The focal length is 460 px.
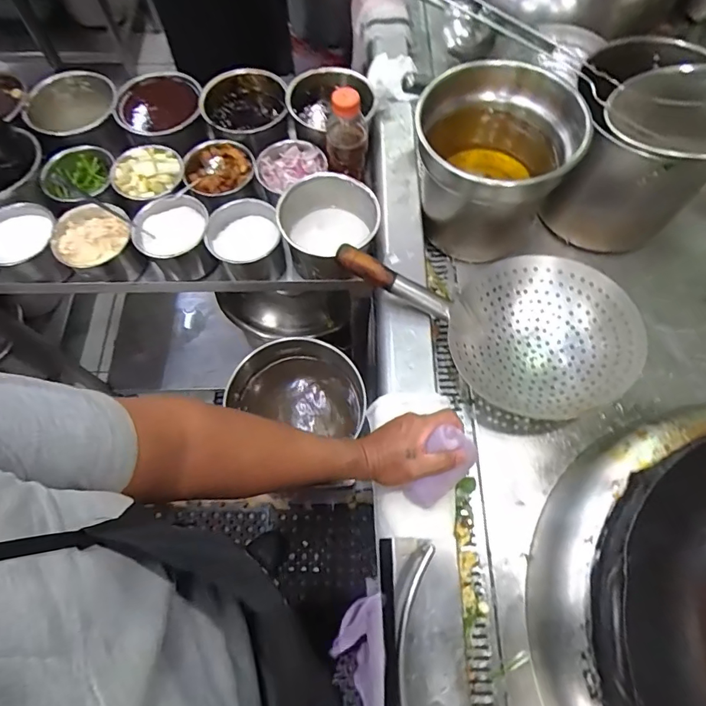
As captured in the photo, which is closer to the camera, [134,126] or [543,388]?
[543,388]

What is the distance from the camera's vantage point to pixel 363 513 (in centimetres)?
130.8

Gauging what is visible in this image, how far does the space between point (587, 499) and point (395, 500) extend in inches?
9.28

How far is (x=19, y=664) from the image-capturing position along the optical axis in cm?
17.9

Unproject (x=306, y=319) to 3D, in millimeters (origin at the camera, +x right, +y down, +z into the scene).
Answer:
(-102, -75, 1011)

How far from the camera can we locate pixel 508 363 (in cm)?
68.5

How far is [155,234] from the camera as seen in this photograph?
741 millimetres

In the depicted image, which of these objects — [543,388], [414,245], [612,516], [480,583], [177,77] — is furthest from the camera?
[177,77]

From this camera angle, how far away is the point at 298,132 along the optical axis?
0.817 meters

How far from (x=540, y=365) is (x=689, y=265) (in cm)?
35.5

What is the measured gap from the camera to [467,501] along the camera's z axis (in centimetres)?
62.7

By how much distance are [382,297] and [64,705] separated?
59.5 cm

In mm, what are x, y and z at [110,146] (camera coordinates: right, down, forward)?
(-435, -370, 821)

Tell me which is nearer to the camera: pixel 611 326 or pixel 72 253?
pixel 611 326

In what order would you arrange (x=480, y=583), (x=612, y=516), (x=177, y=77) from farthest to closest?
(x=177, y=77), (x=480, y=583), (x=612, y=516)

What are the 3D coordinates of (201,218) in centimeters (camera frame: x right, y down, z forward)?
(-24.8, -22.1, 75.0)

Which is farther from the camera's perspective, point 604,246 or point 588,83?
point 604,246

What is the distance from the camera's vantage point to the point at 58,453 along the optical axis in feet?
0.939

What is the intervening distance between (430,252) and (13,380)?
643 mm

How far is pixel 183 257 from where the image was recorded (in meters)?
0.752

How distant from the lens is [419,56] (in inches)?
38.11

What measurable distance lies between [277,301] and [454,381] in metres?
0.469

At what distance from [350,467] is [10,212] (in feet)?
2.301
